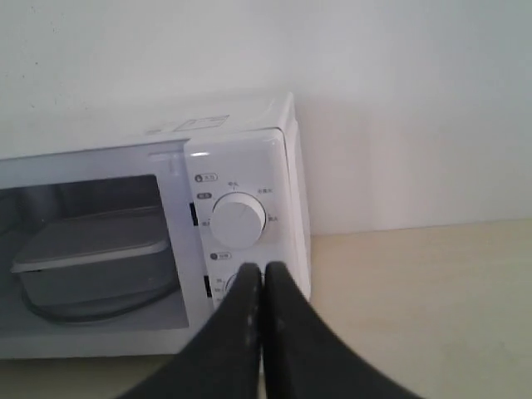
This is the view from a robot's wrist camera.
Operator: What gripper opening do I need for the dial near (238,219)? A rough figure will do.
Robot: About 44 millimeters, judging by the image.
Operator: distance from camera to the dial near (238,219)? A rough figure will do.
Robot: The camera is 335 millimeters from the dial near (238,219).
